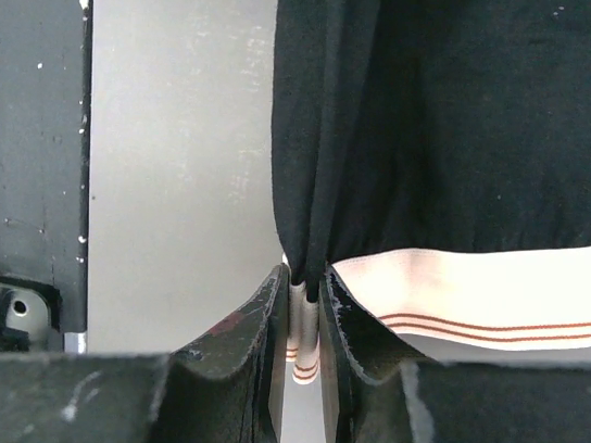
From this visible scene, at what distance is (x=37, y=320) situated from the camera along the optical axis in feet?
0.70

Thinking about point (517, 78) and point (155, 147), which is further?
point (155, 147)

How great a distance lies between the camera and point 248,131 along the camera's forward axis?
176 mm

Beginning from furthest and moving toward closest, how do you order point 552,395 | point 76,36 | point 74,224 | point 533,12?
point 74,224 > point 76,36 > point 533,12 > point 552,395

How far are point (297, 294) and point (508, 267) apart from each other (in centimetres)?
7.8

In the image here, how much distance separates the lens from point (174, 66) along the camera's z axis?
0.17 metres

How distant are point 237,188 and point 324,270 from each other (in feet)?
0.21

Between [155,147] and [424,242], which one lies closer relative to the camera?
[424,242]

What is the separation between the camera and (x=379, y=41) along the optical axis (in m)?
0.15

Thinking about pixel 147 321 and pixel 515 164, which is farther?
pixel 147 321

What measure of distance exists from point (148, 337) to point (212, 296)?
0.04 m

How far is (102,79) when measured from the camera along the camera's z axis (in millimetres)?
181

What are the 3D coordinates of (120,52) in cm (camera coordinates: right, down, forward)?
(-7.2, -7.0, 17.7)

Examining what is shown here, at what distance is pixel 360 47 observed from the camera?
0.496ft

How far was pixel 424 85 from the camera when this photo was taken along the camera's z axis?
15.2 centimetres

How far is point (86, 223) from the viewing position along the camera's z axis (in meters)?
0.20

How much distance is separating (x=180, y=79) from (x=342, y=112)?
0.07 meters

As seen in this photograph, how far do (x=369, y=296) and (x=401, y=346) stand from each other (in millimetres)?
89

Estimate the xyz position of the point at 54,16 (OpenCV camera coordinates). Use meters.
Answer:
(-0.098, -0.084, 0.176)

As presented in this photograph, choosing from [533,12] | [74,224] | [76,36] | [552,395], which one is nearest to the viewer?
[552,395]

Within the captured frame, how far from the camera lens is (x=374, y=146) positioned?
0.16 metres

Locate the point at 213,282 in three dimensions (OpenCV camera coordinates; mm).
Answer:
(-37, 28, 196)

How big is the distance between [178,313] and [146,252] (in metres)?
0.03
